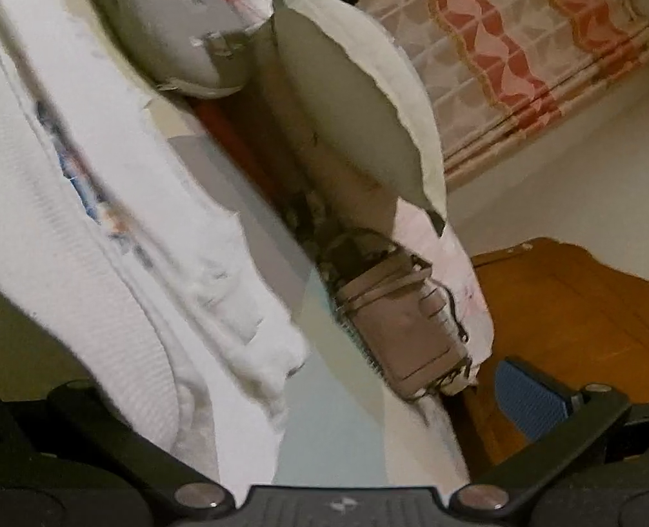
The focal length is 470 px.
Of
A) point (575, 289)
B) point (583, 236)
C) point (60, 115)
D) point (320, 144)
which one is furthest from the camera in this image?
point (583, 236)

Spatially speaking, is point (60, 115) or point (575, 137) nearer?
point (60, 115)

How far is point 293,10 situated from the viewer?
0.575 metres

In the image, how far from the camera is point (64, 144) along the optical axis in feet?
0.947

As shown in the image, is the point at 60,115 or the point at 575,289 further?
the point at 575,289

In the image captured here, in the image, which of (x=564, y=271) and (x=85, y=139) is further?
(x=564, y=271)

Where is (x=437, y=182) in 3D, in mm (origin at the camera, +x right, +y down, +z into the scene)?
(169, -121, 704)

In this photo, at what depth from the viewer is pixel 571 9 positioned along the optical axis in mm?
2186

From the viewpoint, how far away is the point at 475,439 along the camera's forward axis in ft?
2.882

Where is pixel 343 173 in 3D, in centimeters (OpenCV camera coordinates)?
(3.1, -15.0, 79.5)

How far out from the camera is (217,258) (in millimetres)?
384

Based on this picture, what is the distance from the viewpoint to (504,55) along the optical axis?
2289 mm

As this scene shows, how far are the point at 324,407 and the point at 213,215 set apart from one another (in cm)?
21.0

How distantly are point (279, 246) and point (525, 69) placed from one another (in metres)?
2.279

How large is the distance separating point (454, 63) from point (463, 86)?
0.130m

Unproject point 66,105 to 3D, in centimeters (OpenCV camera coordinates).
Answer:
(-18.9, -11.3, 30.1)

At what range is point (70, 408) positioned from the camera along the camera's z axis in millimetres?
76

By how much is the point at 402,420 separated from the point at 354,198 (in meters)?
0.373

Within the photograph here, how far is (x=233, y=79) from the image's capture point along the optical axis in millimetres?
653

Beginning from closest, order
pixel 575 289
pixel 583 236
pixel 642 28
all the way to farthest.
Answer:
pixel 575 289 → pixel 583 236 → pixel 642 28

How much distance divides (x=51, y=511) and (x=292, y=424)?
1.063 ft

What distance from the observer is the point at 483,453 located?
2.723ft

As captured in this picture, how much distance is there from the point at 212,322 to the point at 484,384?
2.858 ft
